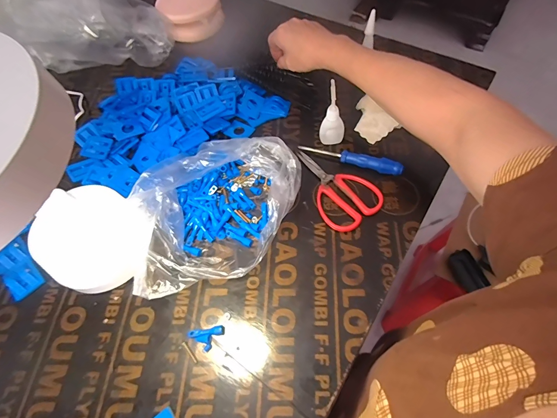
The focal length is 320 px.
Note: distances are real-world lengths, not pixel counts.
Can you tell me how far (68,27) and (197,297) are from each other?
1.491ft

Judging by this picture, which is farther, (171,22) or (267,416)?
(171,22)

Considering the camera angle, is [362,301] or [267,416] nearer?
[267,416]

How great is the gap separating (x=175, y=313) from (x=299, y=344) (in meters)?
0.149

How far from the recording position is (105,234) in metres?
0.426

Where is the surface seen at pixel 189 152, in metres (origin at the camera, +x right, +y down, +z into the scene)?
(-0.131, -0.085, 0.486)

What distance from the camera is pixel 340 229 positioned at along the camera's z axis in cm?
40.7

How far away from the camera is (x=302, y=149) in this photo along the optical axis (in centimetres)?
47.6

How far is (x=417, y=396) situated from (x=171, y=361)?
0.254 meters

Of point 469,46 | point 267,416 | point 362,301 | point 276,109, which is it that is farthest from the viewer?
point 469,46

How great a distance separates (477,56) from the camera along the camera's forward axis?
1.720 metres

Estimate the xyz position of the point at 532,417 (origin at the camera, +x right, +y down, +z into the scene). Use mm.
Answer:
(144, 118, 168)

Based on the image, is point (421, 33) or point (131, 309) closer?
point (131, 309)

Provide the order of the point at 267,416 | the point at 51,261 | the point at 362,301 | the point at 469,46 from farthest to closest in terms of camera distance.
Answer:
the point at 469,46 → the point at 51,261 → the point at 362,301 → the point at 267,416

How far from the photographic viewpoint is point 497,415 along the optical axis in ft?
0.601

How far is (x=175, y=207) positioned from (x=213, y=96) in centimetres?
21.6

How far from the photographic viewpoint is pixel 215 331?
1.180ft

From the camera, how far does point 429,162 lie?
444 millimetres

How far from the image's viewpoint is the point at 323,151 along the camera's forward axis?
0.468 m

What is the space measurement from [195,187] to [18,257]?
0.232 metres

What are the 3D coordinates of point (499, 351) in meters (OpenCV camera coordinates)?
(0.158, 0.101, 0.214)

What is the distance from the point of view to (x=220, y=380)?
34.1cm

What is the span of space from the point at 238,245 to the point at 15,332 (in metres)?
0.270
